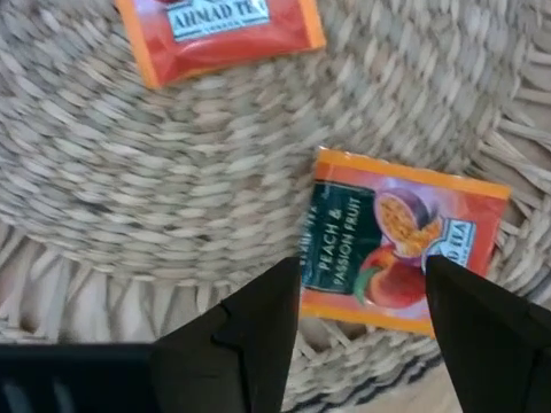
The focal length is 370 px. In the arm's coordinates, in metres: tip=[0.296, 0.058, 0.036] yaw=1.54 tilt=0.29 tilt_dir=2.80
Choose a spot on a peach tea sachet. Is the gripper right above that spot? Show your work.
Peach tea sachet: at (404, 249)
Spot straight below the gripper: (350, 253)
Error right in the image ≈ 0.020 m
Error up in the image ≈ 0.002 m
Image right, in the arm's axes = (cos(yaw), sin(yaw)) = (cos(1.54), sin(1.54)) = (0.031, 1.000)
Image up, in the arm's axes = (-sin(yaw), cos(yaw)) = (-1.000, 0.031)
Move = error right × image right + error up × image up = 0.020 × (0.031, 1.000) + 0.002 × (-1.000, 0.031) = (-0.001, 0.020) m
Goal = tip + move = (0.296, 0.058) + (-0.001, 0.020) = (0.295, 0.078) m
Distance to move = √((-0.001)² + 0.020²) = 0.02002 m
Lined up (within 0.02 m)? 0.02002 ≥ 0.02, so no
